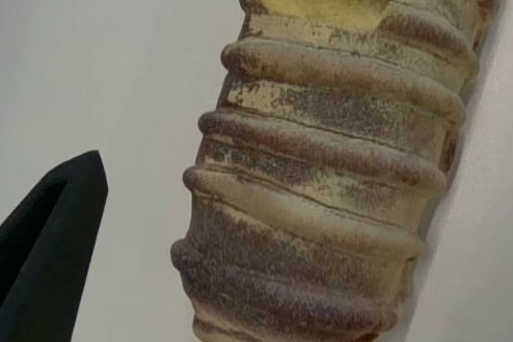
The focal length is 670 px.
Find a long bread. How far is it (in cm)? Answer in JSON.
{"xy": [348, 89], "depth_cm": 16.4}
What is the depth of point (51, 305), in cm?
9.0
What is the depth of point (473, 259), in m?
0.194
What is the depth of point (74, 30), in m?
0.238
